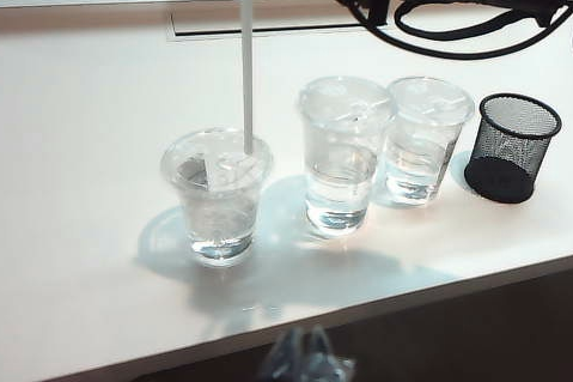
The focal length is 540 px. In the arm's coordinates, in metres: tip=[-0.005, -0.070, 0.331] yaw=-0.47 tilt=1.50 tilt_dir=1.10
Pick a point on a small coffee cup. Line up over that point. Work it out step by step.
Small coffee cup: at (217, 194)
Where the gripper would land: below the picture
Error right in the picture ~ -0.097 m
Error up in the picture ~ 0.296 m
Picture right, in the arm's axes = (cos(yaw), sin(yaw)) = (cos(-0.47), sin(-0.47)) = (0.892, -0.453)
Picture up, in the arm's axes = (-sin(yaw), cos(yaw)) = (0.453, 0.892)
Move = error right * picture right + error up * picture up = -0.097 * (0.892, -0.453) + 0.296 * (0.453, 0.892) = (0.048, 0.308) m
Goal = tip + move = (-0.005, -0.070) + (0.048, 0.308) = (0.043, 0.238) m
Distance to move = sqrt(0.048**2 + 0.308**2) = 0.312 m
Already lined up (within 0.02 m)? 0.312 >= 0.02, so no
